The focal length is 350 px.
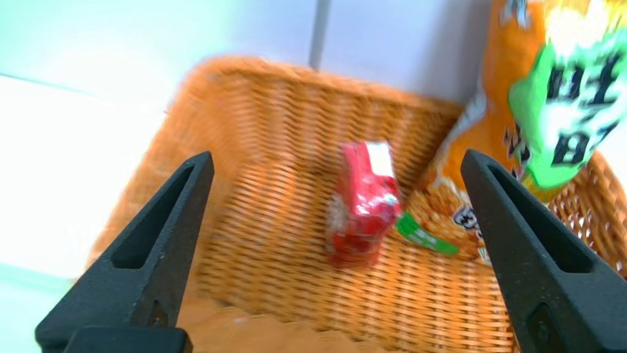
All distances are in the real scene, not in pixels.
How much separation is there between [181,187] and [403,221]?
188 millimetres

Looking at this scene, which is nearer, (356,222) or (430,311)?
(356,222)

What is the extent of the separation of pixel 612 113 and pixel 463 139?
0.230ft

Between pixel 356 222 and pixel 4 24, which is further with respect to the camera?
pixel 4 24

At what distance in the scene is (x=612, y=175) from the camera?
0.236 m

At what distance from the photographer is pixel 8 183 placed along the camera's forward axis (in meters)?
0.274

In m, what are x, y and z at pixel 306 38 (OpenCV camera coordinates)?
(-0.005, -0.092, 0.231)

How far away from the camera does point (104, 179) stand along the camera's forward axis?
285 mm

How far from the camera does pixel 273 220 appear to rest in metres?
0.274

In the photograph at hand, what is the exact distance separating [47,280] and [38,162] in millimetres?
109

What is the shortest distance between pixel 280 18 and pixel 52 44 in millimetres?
204

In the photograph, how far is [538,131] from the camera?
0.177 meters

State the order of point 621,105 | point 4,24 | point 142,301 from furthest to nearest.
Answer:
point 4,24
point 621,105
point 142,301

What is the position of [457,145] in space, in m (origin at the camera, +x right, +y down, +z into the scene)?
(0.091, -0.020, 0.221)

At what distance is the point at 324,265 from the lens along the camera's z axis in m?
0.262

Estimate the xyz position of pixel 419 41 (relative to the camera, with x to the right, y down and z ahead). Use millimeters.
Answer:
(67, -86, 223)

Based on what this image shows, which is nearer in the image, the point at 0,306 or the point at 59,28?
the point at 0,306

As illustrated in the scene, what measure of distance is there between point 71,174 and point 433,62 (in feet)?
0.968

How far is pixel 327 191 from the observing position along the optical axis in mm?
293

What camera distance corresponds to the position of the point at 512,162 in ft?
0.636

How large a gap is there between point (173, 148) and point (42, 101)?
0.696ft

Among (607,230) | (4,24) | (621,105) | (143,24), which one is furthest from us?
(4,24)

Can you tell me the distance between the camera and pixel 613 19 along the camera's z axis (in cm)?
15.8
